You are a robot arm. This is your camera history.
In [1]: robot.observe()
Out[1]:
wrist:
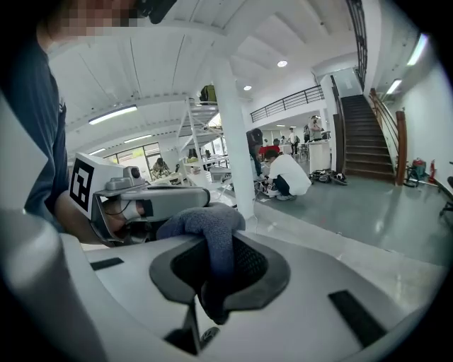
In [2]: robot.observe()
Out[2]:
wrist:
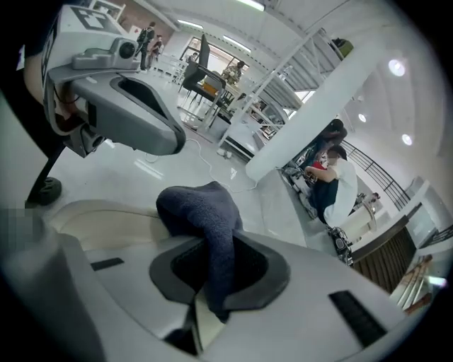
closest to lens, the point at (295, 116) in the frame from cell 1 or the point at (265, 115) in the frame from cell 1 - the point at (295, 116) in the frame from cell 1
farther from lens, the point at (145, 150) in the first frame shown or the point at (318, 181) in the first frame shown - the point at (145, 150) in the first frame shown
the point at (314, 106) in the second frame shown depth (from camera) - 0.7 metres
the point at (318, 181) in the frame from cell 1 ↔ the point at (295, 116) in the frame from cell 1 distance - 5.4 metres
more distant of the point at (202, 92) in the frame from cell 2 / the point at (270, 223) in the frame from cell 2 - the point at (202, 92) in the frame from cell 2
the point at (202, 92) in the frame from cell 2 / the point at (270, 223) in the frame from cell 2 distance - 1.4 metres
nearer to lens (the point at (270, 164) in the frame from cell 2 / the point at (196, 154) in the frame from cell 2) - the point at (196, 154) in the frame from cell 2
